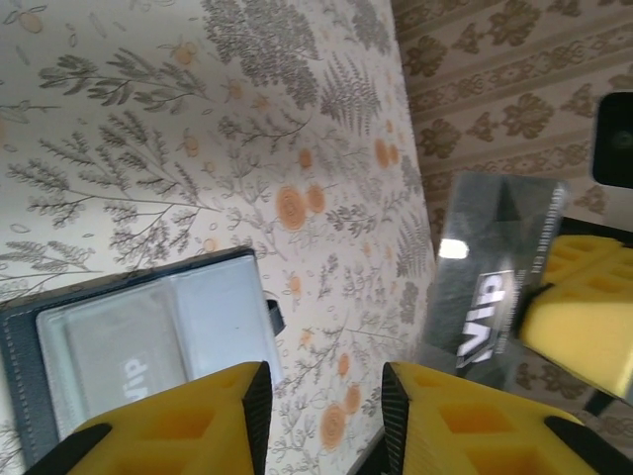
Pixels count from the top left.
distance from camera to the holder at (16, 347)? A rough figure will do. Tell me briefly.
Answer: It's 16 centimetres away.
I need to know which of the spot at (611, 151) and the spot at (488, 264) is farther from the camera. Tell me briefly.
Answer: The spot at (611, 151) is the more distant one.
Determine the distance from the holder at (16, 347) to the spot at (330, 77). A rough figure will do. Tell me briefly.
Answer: It's about 37 centimetres.
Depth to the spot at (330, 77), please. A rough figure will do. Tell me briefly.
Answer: Around 42 centimetres.
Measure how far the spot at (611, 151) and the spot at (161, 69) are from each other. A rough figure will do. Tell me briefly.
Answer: It comes to 25 centimetres.
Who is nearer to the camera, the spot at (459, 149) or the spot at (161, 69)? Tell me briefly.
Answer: Closer: the spot at (161, 69)
